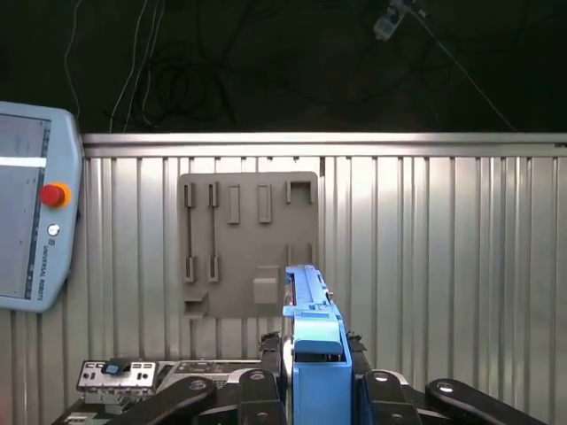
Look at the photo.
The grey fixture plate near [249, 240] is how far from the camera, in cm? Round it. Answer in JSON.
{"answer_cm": 52}
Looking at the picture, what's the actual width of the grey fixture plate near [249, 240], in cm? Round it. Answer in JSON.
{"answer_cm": 21}
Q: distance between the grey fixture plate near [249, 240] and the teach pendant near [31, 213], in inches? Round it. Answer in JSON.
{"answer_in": 12}
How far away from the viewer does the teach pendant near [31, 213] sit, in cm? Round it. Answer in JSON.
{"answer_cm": 50}
